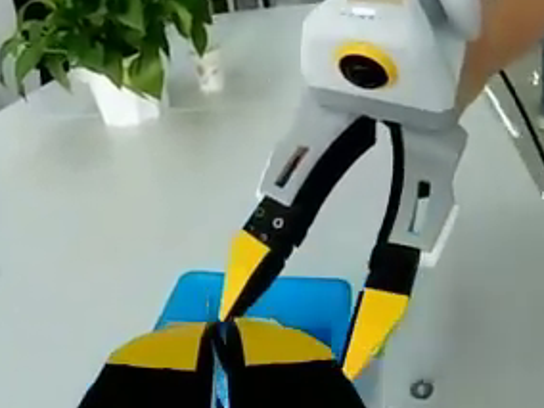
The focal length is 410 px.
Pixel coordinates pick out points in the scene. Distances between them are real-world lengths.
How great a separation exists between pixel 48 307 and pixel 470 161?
484 millimetres

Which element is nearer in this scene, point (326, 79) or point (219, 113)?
point (326, 79)

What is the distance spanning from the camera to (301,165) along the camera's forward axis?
210 mm

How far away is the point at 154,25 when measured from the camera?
0.559 m

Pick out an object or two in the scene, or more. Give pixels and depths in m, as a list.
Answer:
- potted plant (115, 23): 0.529 m

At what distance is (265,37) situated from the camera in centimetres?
114.5

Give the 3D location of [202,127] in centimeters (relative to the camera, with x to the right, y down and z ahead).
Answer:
(-11.2, -12.3, 63.6)

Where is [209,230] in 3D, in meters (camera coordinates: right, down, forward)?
(-0.063, 0.028, 0.414)

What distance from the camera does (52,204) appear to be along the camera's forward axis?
490mm

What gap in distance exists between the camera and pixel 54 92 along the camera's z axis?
99.7cm

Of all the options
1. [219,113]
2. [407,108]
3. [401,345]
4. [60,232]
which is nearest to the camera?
[407,108]

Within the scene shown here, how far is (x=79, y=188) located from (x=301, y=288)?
0.384 meters

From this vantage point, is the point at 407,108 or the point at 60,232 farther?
the point at 60,232

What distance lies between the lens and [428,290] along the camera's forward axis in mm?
310

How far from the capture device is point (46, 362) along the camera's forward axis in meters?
0.280

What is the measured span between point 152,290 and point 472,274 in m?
0.278

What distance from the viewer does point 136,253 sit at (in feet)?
1.293

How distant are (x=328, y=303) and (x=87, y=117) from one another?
68.9cm
